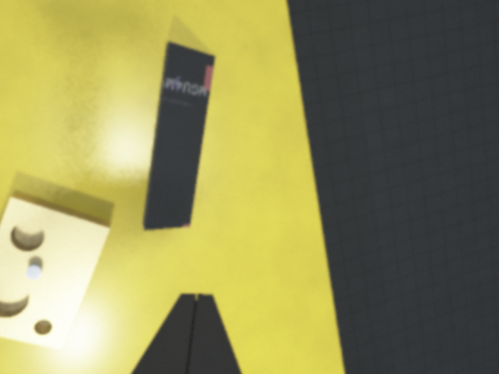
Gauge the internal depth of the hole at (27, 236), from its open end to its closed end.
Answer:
0.014 m
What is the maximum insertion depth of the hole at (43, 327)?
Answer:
0.018 m
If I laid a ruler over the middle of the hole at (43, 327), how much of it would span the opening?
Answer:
0.015 m
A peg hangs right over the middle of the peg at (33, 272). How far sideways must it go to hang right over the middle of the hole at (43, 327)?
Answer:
0.051 m
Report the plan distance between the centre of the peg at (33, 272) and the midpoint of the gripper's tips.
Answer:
0.109 m
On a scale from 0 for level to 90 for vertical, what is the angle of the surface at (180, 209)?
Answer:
30°
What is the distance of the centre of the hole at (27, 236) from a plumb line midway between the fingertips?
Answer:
0.104 m
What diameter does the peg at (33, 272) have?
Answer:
0.011 m
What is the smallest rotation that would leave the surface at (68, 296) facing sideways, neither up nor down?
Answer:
90°
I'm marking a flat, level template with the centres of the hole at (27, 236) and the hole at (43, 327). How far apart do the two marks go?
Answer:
0.078 m
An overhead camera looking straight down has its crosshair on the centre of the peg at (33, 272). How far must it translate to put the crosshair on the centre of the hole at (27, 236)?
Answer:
0.028 m
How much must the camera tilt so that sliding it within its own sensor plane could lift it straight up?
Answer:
69°
